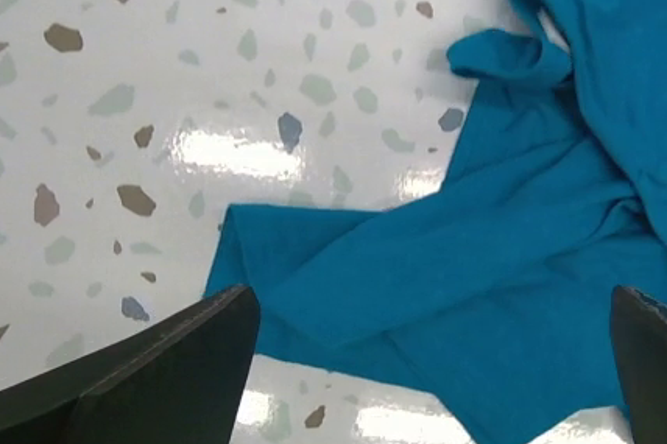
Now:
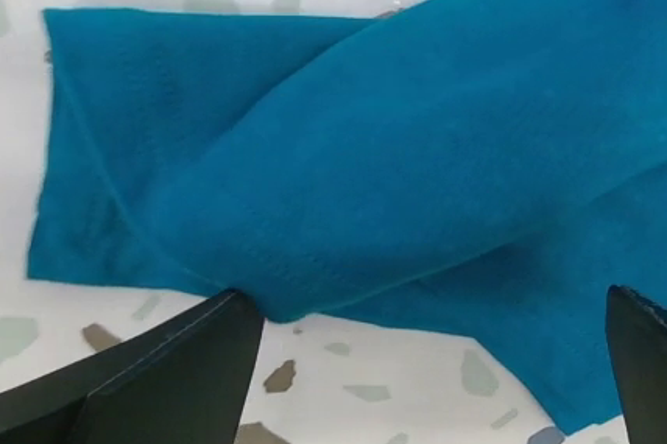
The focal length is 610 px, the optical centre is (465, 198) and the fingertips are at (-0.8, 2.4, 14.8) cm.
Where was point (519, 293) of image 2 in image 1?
[456, 360]
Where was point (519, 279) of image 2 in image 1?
[455, 350]
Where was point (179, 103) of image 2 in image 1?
[287, 248]
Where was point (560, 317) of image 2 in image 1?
[480, 377]
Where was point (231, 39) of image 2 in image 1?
[314, 218]
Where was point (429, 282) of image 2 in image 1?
[406, 353]
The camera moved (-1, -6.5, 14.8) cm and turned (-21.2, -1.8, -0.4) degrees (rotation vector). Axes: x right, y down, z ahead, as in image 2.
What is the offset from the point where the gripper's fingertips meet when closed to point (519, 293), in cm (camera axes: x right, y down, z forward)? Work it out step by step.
In image 1: (456, 360)
Lens distortion: small
With the camera's turn undone = (456, 360) rotated by (21.2, 1.8, 0.4) degrees = (475, 130)
Parallax in y = 130 − 293 = -163 px
Pixels from centre = 130 − 198 = -68 px
Depth = (focal length × move down − pixels from centre × move ahead) ÷ parallax = (610 × (-6.5) − (-68) × 14.8) ÷ (-163) = (-3965 − (-1006.4)) ÷ (-163) = -2958.6 ÷ (-163) = 18.2 cm
Right of the camera = (x − centre x) × depth ÷ focal length = (519 − 465) × 18.2 ÷ 610 = 1.6 cm
Down from the camera = (y − centre y) × depth ÷ focal length = (293 − 198) × 18.2 ÷ 610 = 2.8 cm
Offset = (right, down, depth) − fingertips = (1.6, 2.8, 18.2) − (-0.8, 2.4, 14.8) = (2.4, 0.4, 3.4) cm
Would closing now pinch that exact spot? no
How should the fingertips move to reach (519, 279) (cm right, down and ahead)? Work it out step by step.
In image 1: (455, 350)
Lens distortion: small
With the camera's turn undone = (455, 350) rotated by (21.2, 1.8, 0.4) degrees = (474, 121)
Parallax in y = 121 − 279 = -158 px
Pixels from centre = 121 − 198 = -77 px
Depth = (focal length × move down − pixels from centre × move ahead) ÷ parallax = (610 × (-6.5) − (-77) × 14.8) ÷ (-158) = (-3965 − (-1139.6)) ÷ (-158) = -2825.4 ÷ (-158) = 17.9 cm
Right of the camera = (x − centre x) × depth ÷ focal length = (519 − 465) × 17.9 ÷ 610 = 1.6 cm
Down from the camera = (y − centre y) × depth ÷ focal length = (279 − 198) × 17.9 ÷ 610 = 2.4 cm
Offset = (right, down, depth) − fingertips = (1.6, 2.4, 17.9) − (-0.8, 2.4, 14.8) = (2.4, 0.0, 3.1) cm
Would closing now pinch that exact spot? no
